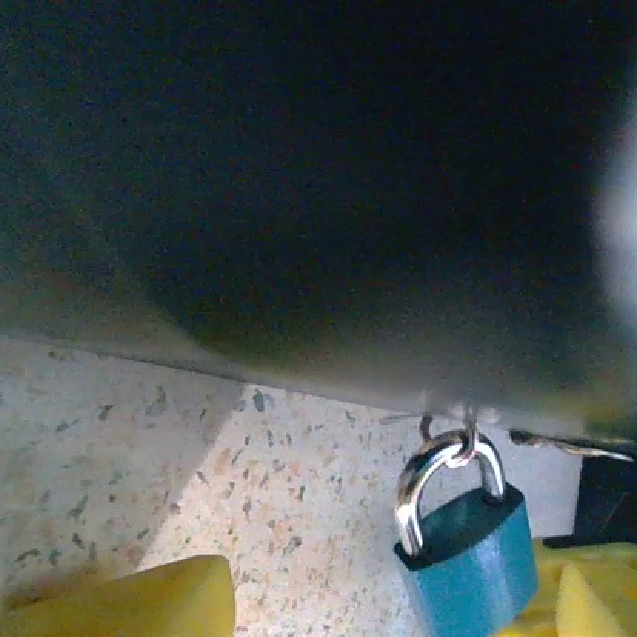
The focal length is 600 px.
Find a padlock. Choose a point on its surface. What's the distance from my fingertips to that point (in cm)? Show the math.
Where the fingertips would meet: at (394, 588), depth ~ 9.3 cm
Padlock: at (466, 557), depth ~ 10.2 cm
Ahead = object depth - fingertip depth = 10.2 - 9.3 = 0.9 cm
Right of the fingertips ~ 1.2 cm
Down from the fingertips ~ -0.2 cm
Distance = sqrt(ahead**2 + right**2 + down**2) = sqrt(0.9**2 + 1.2**2 + (-0.2)**2) = 1.5 cm
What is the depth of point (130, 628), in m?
0.068
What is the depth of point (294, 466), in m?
0.137
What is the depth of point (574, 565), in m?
0.086
